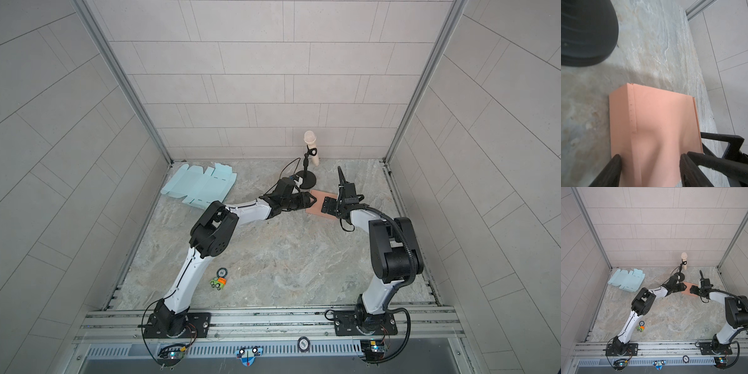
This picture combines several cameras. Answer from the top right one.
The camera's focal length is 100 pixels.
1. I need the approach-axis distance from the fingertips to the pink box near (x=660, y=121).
0.032 meters
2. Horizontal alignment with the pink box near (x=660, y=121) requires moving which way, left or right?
right
